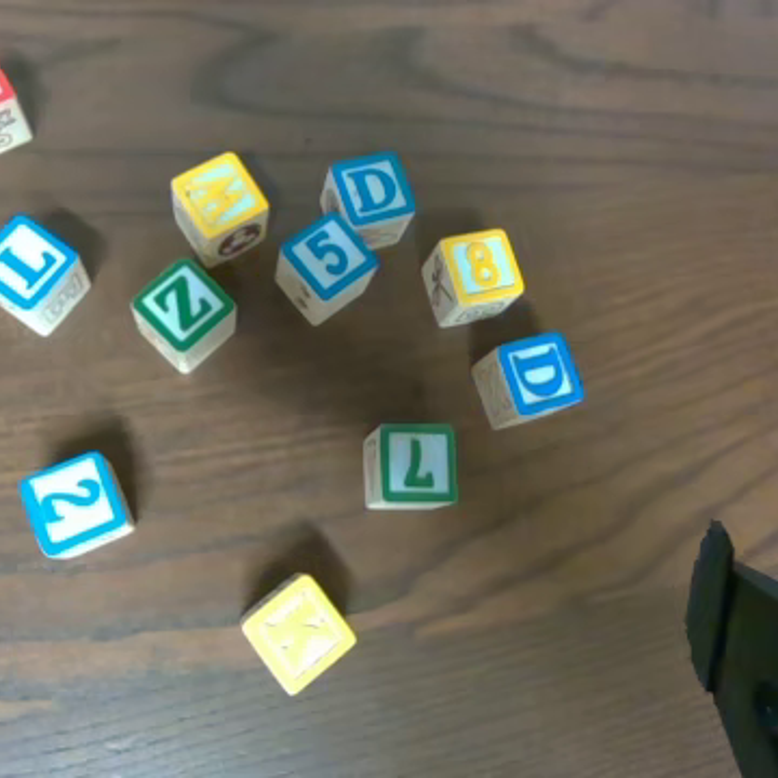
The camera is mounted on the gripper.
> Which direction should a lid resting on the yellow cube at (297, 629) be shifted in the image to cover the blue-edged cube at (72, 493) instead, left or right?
left
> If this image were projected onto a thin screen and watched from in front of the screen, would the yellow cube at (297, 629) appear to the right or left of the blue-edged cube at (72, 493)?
right
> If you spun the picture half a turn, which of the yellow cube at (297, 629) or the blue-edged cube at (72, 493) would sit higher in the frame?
the yellow cube
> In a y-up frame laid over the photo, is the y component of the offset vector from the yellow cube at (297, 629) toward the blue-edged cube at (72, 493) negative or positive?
positive
